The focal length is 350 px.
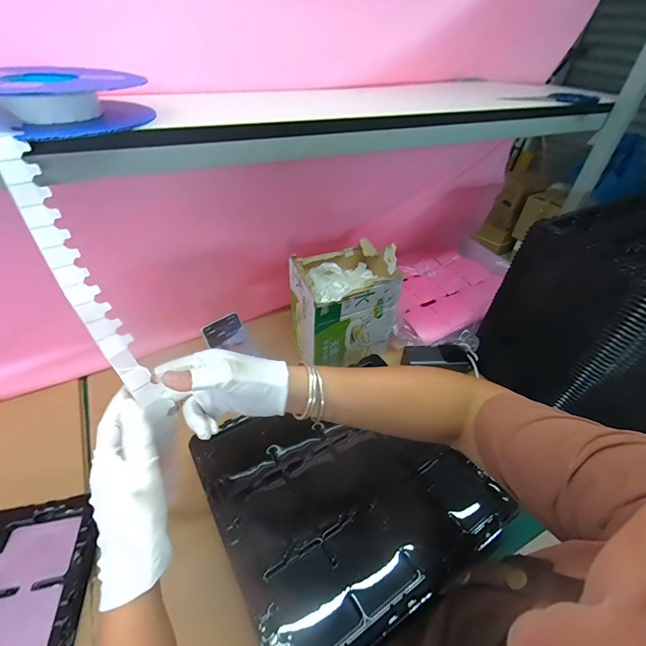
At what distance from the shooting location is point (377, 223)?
1.04 m

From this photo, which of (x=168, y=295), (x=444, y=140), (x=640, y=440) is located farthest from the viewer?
(x=168, y=295)

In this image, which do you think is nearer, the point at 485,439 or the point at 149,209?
the point at 485,439

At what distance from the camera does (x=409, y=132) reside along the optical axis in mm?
530

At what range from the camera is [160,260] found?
72.2 cm

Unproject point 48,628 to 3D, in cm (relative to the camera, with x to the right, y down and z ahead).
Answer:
(-32.5, 36.1, 41.0)

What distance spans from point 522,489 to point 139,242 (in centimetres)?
73.6

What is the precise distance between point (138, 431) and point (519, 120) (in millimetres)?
778

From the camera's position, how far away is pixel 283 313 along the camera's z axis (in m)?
0.85

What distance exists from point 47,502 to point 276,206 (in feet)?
2.37

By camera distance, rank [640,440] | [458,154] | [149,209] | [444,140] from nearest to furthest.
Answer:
[640,440] < [444,140] < [149,209] < [458,154]

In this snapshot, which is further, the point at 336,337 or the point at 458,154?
the point at 458,154

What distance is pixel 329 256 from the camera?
703 millimetres

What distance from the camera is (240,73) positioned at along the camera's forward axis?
1.79 meters

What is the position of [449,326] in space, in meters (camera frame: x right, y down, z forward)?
(0.292, 0.007, 0.799)

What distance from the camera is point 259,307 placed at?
83.2 centimetres

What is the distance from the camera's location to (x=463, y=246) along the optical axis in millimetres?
1047

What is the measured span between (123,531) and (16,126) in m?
0.38

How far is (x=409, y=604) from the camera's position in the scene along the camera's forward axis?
407mm

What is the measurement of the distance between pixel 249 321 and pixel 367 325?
29.9 centimetres

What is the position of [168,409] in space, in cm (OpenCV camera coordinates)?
(-15.8, 8.9, 35.4)

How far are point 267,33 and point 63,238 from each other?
5.716 ft

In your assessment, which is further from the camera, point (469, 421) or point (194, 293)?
point (194, 293)
